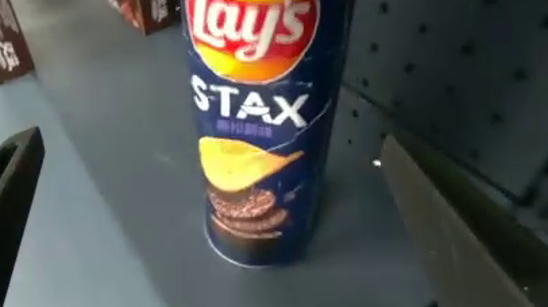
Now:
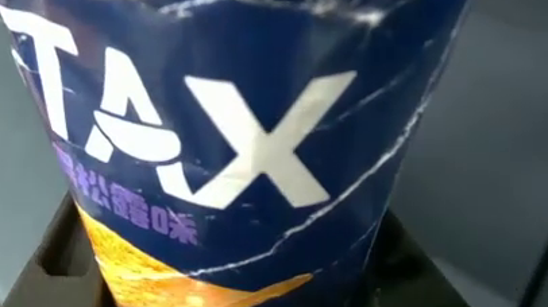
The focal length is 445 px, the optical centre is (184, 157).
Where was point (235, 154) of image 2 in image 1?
moved
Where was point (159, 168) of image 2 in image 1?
moved
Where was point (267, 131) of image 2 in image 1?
moved
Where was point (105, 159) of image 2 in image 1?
moved
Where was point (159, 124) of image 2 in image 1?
moved
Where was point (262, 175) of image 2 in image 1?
moved
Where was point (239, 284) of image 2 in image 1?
on the gripper
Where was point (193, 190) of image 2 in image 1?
moved
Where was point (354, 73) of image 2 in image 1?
on the gripper
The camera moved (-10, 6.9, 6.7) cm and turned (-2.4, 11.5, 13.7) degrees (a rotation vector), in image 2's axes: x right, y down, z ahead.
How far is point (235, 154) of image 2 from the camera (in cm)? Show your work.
In image 1: it moved, so can't triangulate
Estimated depth ≈ 4.8 cm
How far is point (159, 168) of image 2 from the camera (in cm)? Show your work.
In image 1: it moved, so can't triangulate
Estimated depth ≈ 5.1 cm
